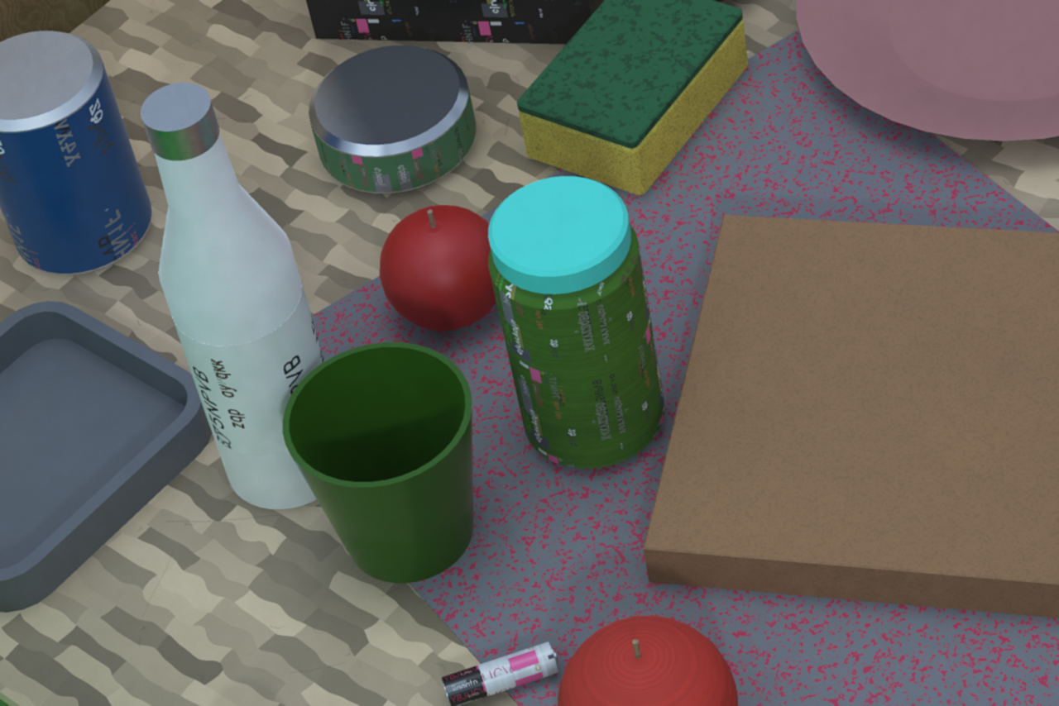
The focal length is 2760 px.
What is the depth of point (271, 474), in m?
1.283
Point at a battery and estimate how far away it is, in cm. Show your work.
Location: (500, 674)
Edge pixels: (445, 693), (556, 656)
Size in pixels = sqrt((556 - 445)^2 + (693 - 656)^2) = 117 px
Physical size: about 5.1 cm
Depth = focal length * physical size / size in pixels = 2760 * 5.1 / 117 = 120.3 cm
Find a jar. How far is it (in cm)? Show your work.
Location: (576, 321)
Edge pixels: (504, 338), (648, 306)
Size in pixels = sqrt((648 - 504)^2 + (338 - 306)^2) = 148 px
Physical size: about 6.6 cm
Depth = focal length * physical size / size in pixels = 2760 * 6.6 / 148 = 123.1 cm
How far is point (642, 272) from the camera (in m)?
1.233
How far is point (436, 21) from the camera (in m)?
1.505
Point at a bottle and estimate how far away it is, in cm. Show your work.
Location: (231, 298)
Edge pixels: (172, 316), (298, 274)
Size in pixels = sqrt((298 - 172)^2 + (316 - 274)^2) = 133 px
Physical size: about 5.9 cm
Depth = focal length * physical size / size in pixels = 2760 * 5.9 / 133 = 122.4 cm
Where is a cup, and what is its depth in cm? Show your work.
Location: (384, 438)
Edge pixels: (376, 343), (379, 579)
Size in pixels = sqrt((379 - 376)^2 + (579 - 343)^2) = 236 px
Physical size: about 10.8 cm
Depth = focal length * physical size / size in pixels = 2760 * 10.8 / 236 = 126.3 cm
